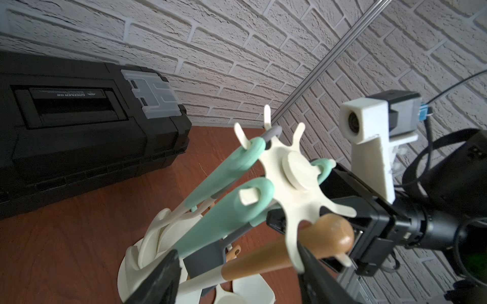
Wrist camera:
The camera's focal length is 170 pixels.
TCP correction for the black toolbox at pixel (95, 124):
left by 9.4 inches and up by 0.3 inches
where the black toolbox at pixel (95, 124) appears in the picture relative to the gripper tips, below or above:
above
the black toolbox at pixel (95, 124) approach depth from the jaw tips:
8.4 inches
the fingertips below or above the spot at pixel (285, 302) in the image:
above
